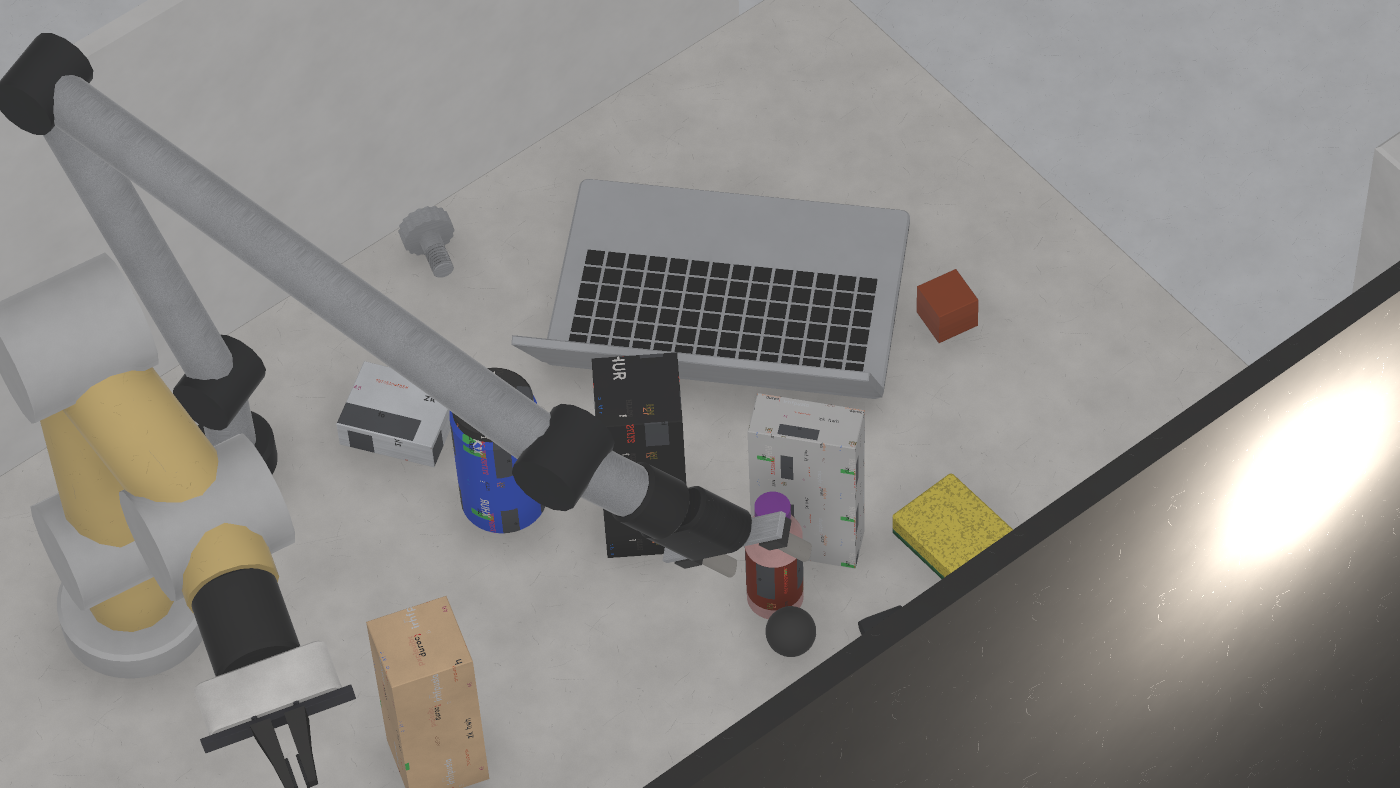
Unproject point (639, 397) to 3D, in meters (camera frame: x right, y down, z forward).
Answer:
(-0.050, 0.003, 3.488)

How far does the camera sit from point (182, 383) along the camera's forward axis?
3.576 meters

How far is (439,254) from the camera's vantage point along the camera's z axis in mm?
3788

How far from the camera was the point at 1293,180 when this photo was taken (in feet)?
16.187

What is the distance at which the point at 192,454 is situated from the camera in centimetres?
329.7

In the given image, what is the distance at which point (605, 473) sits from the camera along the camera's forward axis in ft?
10.586

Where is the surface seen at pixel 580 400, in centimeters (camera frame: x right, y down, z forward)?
(-10.5, 0.6, 372.9)

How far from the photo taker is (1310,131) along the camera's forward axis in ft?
16.324

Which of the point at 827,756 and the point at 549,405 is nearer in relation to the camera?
the point at 827,756

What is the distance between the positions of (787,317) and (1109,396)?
294 mm

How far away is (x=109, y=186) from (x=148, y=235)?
0.064 metres

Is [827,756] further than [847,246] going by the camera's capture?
No

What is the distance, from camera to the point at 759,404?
11.480ft

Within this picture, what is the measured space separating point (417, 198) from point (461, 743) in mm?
802

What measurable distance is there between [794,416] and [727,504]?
8.70 inches

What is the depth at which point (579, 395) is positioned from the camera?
373.2cm

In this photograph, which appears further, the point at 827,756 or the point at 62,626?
the point at 62,626
